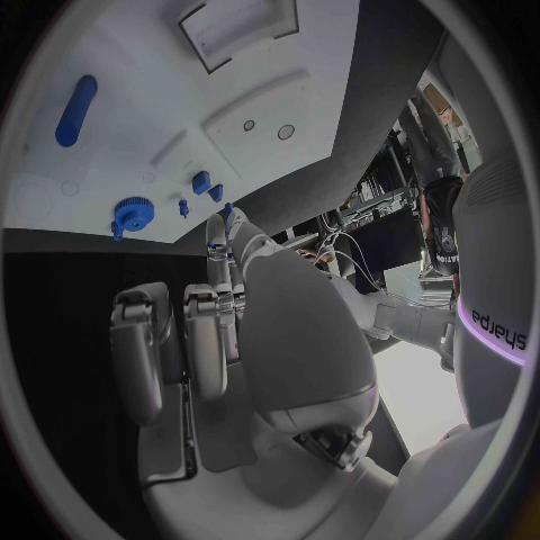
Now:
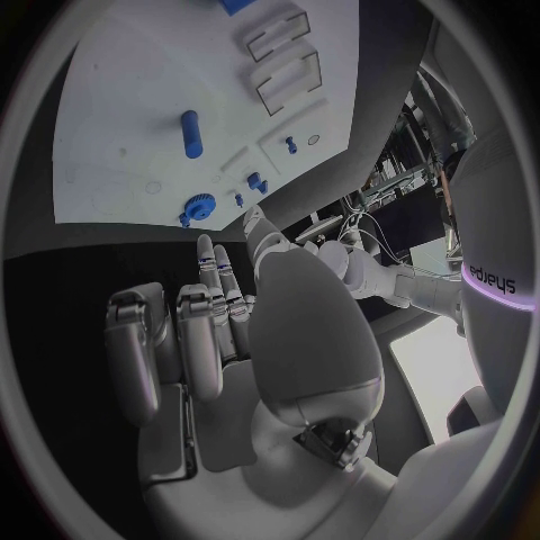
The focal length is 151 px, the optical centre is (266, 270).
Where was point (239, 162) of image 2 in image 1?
[175, 154]
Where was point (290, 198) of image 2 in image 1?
[258, 211]
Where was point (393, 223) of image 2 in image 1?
[369, 244]
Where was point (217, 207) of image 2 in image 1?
[157, 216]
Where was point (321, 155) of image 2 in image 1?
[296, 159]
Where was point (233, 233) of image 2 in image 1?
[189, 246]
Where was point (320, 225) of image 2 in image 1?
[295, 241]
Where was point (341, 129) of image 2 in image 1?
[325, 126]
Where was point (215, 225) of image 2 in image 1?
[161, 237]
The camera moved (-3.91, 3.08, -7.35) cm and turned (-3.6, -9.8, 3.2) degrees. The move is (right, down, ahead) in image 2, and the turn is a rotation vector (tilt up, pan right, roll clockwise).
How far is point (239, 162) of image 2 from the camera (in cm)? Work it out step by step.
Same point in image 1: (175, 154)
Lens distortion: too large to triangulate
Estimated depth ≈ 21.0 cm
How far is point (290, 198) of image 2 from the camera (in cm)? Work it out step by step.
Same point in image 1: (258, 211)
Lens distortion: too large to triangulate
Estimated depth ≈ 45.7 cm
